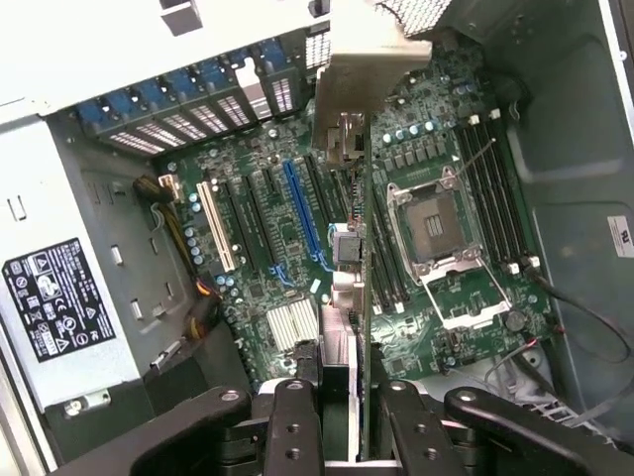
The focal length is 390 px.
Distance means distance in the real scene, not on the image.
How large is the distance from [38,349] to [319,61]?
287mm

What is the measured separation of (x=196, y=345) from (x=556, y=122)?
0.324 m

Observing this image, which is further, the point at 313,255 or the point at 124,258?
the point at 313,255

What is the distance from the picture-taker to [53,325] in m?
0.233

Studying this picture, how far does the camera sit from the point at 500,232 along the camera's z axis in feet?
1.233

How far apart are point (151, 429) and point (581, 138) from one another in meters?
0.319

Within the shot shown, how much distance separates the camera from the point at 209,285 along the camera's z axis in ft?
1.167

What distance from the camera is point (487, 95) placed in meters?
0.367

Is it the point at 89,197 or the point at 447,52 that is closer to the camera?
the point at 89,197

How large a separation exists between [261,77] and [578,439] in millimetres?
253

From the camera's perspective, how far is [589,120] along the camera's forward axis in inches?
10.33

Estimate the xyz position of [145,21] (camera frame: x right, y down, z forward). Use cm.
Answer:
(-16.7, -21.6, 37.7)

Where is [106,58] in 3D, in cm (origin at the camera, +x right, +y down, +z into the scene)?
(-11.8, -10.4, 21.7)

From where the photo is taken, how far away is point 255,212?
366 mm

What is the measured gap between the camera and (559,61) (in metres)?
0.274

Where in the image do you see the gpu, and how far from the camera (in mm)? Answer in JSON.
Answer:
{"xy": [363, 90], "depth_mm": 108}

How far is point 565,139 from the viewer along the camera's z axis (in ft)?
0.974

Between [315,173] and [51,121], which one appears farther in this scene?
[315,173]
